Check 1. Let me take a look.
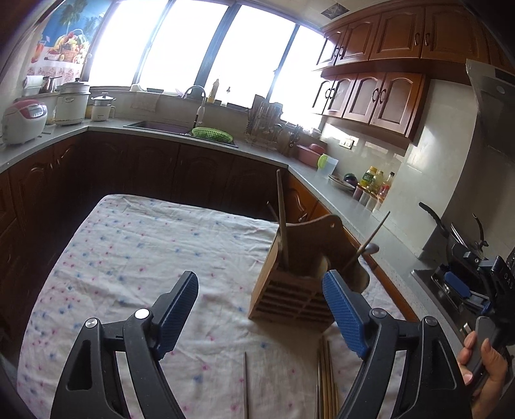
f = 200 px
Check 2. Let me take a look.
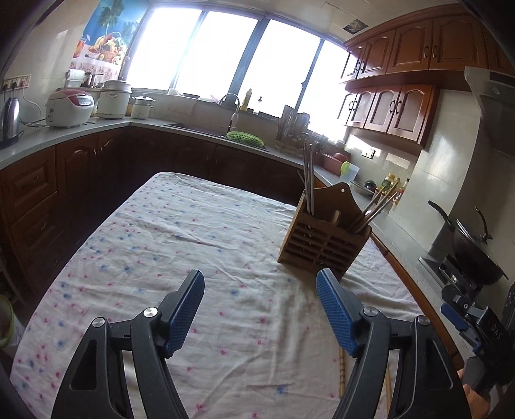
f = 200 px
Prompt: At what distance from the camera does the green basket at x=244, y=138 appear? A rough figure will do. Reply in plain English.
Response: Measured from the camera, the green basket at x=244, y=138 is 1381mm away.

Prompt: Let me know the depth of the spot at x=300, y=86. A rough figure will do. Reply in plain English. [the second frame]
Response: From where the picture was taken, the spot at x=300, y=86 is about 1769mm away.

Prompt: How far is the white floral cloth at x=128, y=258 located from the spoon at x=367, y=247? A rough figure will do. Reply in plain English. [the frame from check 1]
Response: The 3D distance between the white floral cloth at x=128, y=258 and the spoon at x=367, y=247 comes to 448mm.

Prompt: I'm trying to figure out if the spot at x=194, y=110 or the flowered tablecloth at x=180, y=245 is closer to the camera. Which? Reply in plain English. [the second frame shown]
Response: Between the spot at x=194, y=110 and the flowered tablecloth at x=180, y=245, the one closer to the camera is the flowered tablecloth at x=180, y=245.

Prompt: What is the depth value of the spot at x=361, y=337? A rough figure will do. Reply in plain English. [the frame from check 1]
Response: Seen from the camera, the spot at x=361, y=337 lies at a depth of 63mm.

